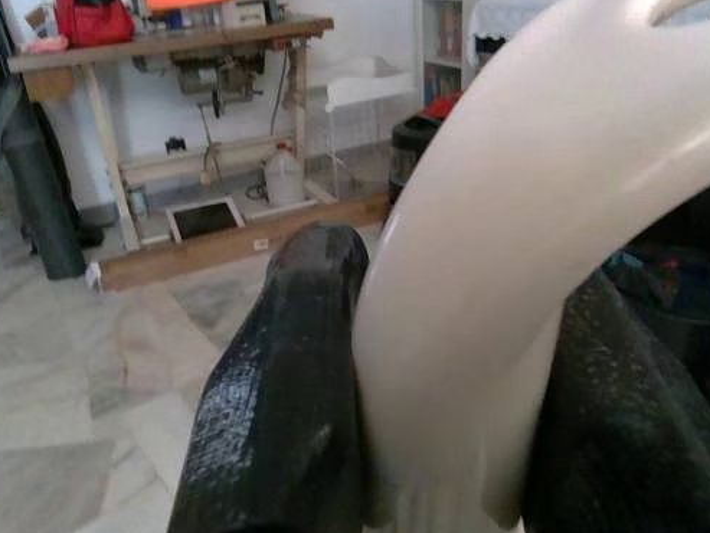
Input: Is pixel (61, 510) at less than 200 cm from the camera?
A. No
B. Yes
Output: B
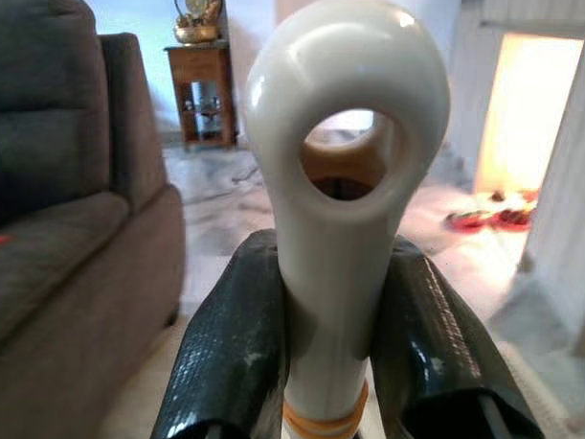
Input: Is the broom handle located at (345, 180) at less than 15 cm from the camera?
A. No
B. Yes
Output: B
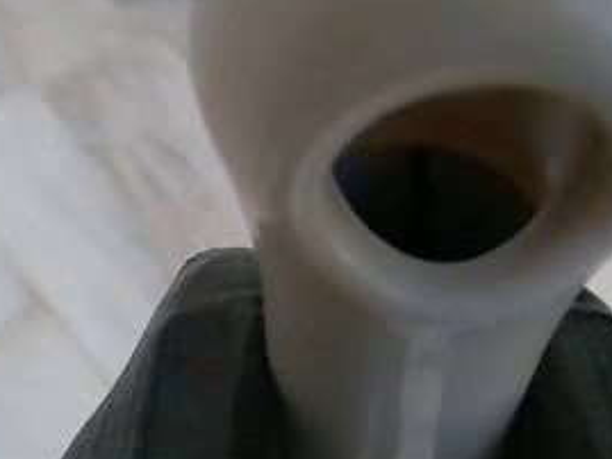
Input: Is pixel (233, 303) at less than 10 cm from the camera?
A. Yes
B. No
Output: A
